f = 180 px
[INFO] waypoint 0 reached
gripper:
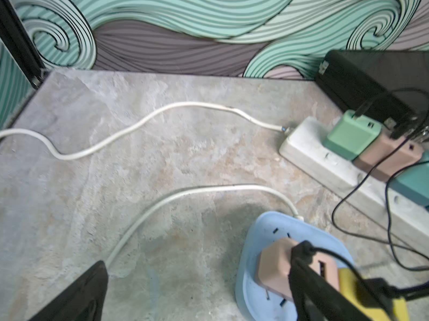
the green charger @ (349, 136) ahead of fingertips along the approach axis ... 6 inches
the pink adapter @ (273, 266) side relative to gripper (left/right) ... right
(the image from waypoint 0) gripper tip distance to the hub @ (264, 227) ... 4 inches
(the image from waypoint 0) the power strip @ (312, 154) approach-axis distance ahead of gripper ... 6 inches
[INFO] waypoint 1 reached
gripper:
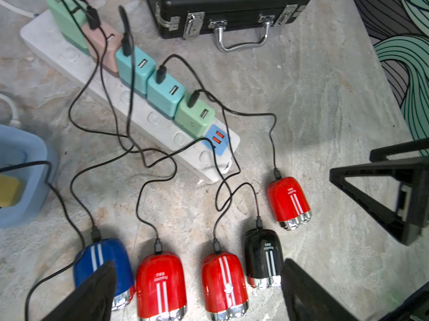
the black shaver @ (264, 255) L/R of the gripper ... right
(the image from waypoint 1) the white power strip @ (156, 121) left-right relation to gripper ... left
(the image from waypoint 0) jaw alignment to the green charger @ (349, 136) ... 7 inches right; 1 inch up
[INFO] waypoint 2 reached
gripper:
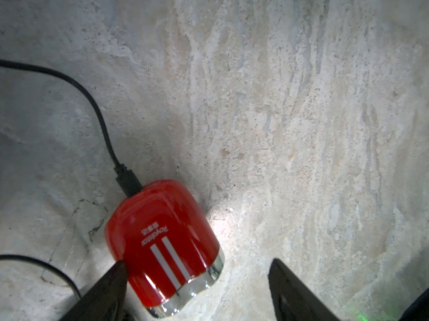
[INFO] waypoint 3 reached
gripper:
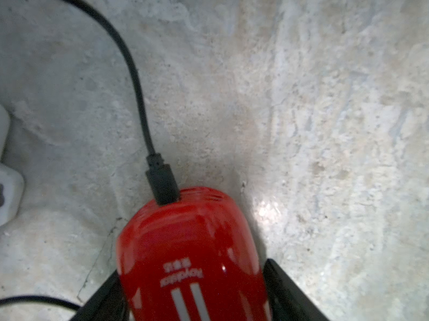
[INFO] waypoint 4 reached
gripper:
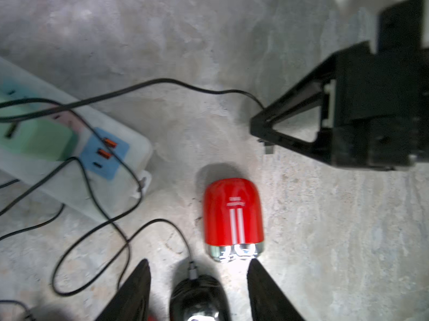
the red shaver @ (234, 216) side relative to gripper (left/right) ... right
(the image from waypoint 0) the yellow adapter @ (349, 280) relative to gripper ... 4 inches right; 1 inch down; 0 inches forward
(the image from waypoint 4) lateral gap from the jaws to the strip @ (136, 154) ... 2 inches left
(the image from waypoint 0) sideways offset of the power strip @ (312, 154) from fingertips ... 6 inches right
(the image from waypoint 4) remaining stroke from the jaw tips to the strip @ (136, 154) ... 3 inches
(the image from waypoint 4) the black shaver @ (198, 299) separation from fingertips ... 3 inches
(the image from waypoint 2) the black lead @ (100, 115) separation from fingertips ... 4 inches
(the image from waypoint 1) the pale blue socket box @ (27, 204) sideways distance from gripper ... 7 inches left
